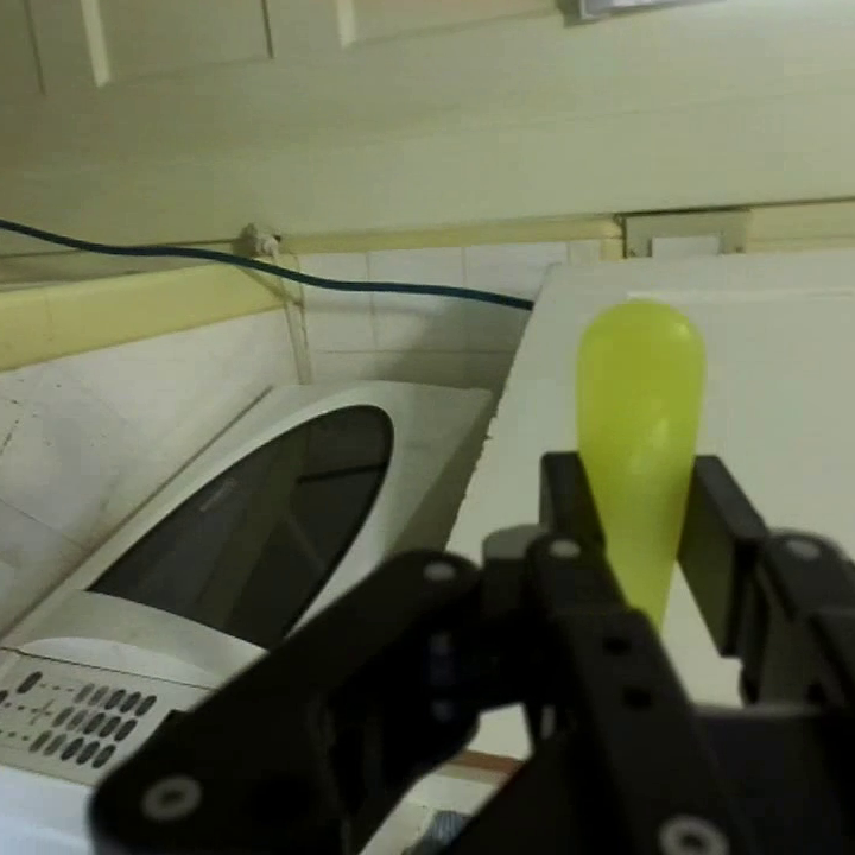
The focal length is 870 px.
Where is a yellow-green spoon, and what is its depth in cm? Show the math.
Position in the image: (643, 346)
Opposite edges: (581, 456), (691, 468)
Size in the image = sqrt((691 - 581)**2 + (468 - 456)**2) = 111 px
Actual size ~ 2.0 cm
Distance = focal length * actual size / size in the image = 870 * 2.0 / 111 = 15.7 cm
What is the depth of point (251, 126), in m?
1.03
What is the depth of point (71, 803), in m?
0.50
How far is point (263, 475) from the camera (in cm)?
76.1
